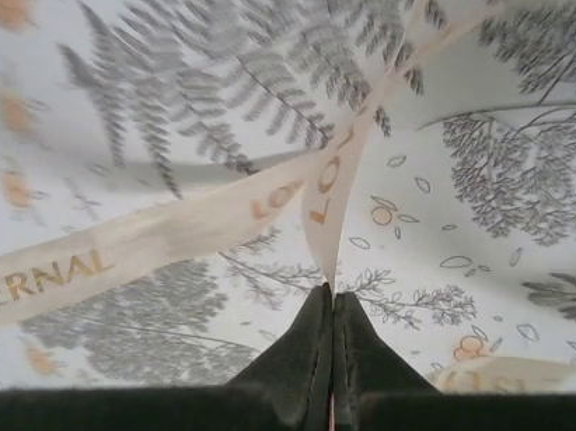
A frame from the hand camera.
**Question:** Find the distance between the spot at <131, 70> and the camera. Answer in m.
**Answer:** Roughly 0.212 metres.

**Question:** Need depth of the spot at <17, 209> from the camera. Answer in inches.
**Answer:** Roughly 10.1 inches.

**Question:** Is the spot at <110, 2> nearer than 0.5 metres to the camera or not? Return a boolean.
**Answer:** True

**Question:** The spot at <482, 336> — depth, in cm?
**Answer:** Roughly 20.4 centimetres.

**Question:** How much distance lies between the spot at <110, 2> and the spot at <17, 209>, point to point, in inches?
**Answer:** Roughly 4.2 inches.

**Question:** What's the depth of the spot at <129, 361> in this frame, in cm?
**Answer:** Roughly 27.3 centimetres.

